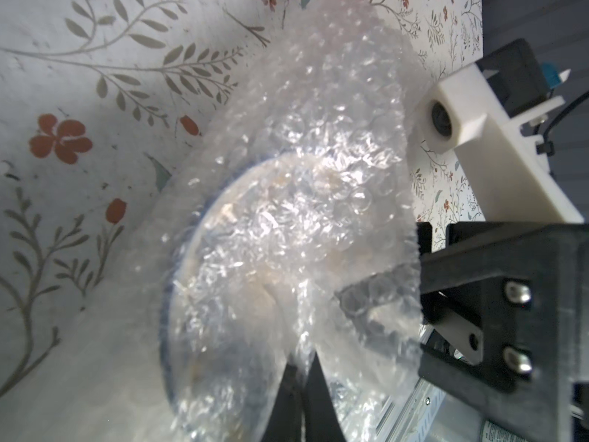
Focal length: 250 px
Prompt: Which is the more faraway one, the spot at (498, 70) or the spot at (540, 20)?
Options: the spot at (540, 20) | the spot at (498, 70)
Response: the spot at (540, 20)

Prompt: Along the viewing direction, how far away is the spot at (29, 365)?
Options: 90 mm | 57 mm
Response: 90 mm

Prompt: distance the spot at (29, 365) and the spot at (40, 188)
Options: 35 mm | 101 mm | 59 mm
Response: 59 mm

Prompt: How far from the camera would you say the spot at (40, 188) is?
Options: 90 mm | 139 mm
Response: 90 mm

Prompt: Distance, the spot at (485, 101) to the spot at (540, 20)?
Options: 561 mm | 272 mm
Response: 561 mm

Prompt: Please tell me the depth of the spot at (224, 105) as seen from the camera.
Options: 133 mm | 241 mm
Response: 133 mm

